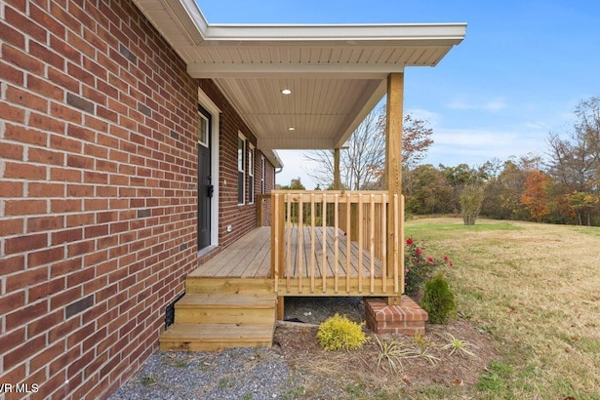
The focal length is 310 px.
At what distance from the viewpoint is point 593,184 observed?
55.2 ft

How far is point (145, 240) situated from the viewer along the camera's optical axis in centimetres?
253

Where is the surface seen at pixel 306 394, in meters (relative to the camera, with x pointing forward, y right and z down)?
(2.11, 0.05, 1.34)

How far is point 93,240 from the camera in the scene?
1890 millimetres

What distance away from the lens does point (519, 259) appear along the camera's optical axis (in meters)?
6.81

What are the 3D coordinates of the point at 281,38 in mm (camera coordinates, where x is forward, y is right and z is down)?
(2857, -174, -1515)

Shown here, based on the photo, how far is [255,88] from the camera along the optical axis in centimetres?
465

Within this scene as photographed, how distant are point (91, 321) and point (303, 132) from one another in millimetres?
6400

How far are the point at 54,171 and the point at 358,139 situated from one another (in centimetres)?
1108

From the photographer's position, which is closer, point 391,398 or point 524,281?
point 391,398

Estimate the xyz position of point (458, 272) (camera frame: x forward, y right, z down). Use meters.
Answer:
(5.79, 2.98, 1.37)

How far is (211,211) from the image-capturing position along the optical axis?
4.75 meters

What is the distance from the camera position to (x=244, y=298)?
312cm

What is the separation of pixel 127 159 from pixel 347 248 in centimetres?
224

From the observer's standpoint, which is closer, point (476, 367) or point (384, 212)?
point (476, 367)

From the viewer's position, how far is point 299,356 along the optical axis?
2.62 m

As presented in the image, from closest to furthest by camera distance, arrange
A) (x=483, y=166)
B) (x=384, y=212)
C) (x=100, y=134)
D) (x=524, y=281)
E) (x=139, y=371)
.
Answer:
(x=100, y=134)
(x=139, y=371)
(x=384, y=212)
(x=524, y=281)
(x=483, y=166)

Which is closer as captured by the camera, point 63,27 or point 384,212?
point 63,27

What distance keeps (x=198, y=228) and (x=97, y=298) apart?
2.30 m

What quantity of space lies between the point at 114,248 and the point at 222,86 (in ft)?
10.8

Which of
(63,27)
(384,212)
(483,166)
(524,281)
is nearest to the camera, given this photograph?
(63,27)

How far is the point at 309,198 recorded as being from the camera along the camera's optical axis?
3.28m

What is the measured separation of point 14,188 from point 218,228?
3452mm
